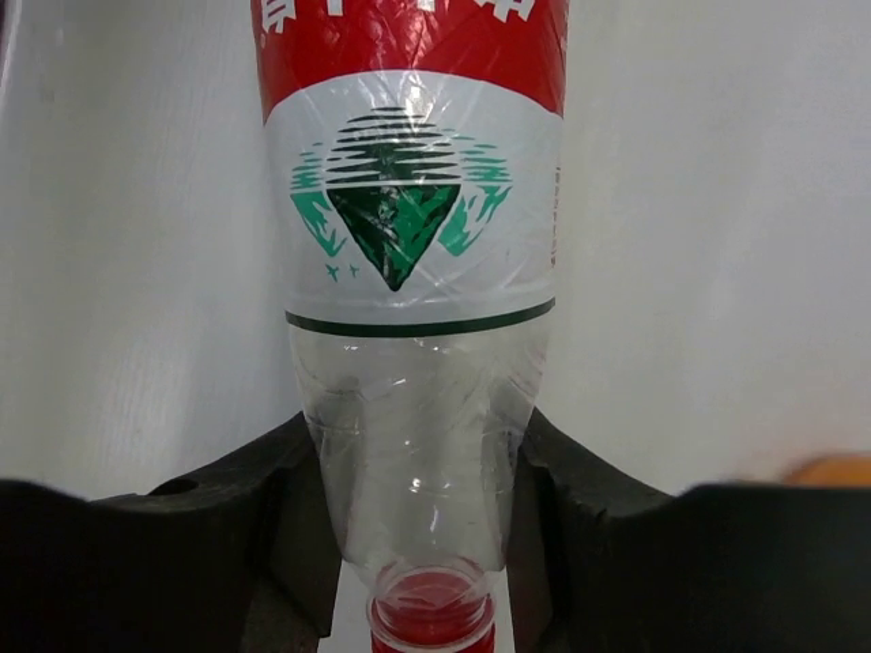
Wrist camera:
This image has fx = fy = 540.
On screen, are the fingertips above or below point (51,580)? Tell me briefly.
In the picture, the fingertips are above point (51,580).
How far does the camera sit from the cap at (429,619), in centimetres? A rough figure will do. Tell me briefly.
Looks like 12 cm.
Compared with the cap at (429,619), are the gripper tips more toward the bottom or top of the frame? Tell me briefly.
The gripper tips are nearer the top of the frame than the cap at (429,619).
